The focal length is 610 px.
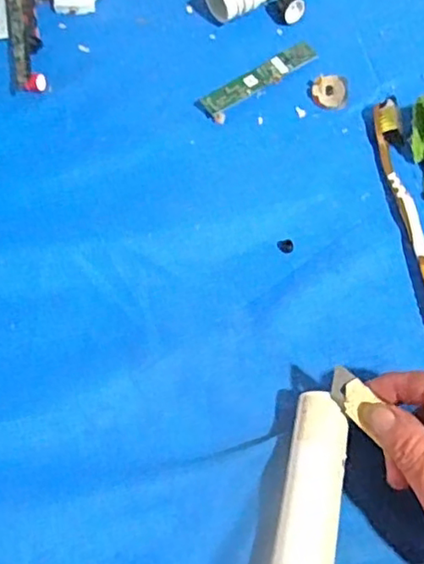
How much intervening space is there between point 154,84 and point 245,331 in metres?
0.207

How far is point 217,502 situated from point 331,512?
0.064 m

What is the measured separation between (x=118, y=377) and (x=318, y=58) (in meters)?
0.275

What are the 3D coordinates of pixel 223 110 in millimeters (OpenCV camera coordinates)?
(8, -121, 439)

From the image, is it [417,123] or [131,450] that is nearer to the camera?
[131,450]

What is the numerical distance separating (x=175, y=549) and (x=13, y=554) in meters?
0.088

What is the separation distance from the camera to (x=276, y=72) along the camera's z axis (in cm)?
45.0

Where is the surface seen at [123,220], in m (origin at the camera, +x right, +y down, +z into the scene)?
(-0.058, -0.040, 0.406)

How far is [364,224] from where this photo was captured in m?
0.403

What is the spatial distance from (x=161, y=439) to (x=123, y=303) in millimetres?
91

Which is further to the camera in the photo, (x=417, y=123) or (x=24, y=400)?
(x=417, y=123)

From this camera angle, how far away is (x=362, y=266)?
1.283 feet

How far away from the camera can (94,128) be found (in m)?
0.448

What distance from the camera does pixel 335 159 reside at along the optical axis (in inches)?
16.69

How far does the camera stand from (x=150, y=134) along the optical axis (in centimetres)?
44.3

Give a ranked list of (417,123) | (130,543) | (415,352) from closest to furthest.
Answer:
(130,543), (415,352), (417,123)

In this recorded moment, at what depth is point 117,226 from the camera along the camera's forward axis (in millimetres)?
405

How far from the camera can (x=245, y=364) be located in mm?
364

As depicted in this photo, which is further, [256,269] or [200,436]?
[256,269]

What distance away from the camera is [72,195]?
419 mm

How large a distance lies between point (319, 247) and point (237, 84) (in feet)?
0.448

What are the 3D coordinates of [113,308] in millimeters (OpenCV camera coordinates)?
(-62, 17, 387)

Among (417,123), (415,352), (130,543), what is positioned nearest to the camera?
(130,543)
